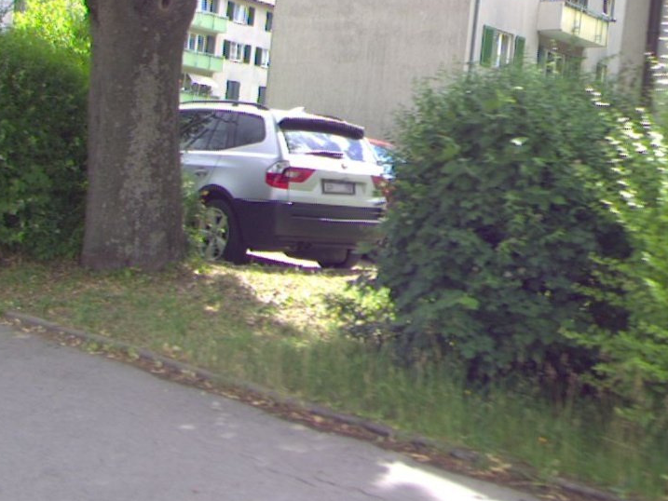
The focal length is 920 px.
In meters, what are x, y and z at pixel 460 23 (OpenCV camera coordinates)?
(4.20, -7.20, 29.67)

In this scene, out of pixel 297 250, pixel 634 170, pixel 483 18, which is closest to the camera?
pixel 634 170

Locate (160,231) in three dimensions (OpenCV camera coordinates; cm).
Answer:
(-138, -16, 769)

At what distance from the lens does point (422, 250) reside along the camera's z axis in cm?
534

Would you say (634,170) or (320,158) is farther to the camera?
(320,158)

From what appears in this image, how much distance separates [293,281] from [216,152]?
192 cm

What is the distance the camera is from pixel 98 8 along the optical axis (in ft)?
24.4

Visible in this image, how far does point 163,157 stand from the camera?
25.2 feet

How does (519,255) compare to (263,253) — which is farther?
(263,253)

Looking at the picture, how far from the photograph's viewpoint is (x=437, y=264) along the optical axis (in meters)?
5.19

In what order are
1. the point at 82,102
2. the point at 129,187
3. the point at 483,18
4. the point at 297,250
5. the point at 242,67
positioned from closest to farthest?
the point at 129,187, the point at 82,102, the point at 297,250, the point at 483,18, the point at 242,67

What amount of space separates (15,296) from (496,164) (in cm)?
383

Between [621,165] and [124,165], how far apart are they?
432 centimetres

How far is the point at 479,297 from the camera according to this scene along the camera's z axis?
516 cm

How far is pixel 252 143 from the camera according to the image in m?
9.11

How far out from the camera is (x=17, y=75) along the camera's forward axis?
8.05 m

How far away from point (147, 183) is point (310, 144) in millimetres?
1912

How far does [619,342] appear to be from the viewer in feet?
16.1

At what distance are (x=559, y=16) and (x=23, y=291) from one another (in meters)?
27.7

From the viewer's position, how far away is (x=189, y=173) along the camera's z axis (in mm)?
9497

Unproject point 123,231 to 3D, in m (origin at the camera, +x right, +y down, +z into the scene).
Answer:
(-1.66, -0.16, 7.65)

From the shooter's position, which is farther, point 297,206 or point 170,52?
point 297,206

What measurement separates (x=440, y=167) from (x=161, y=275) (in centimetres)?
307
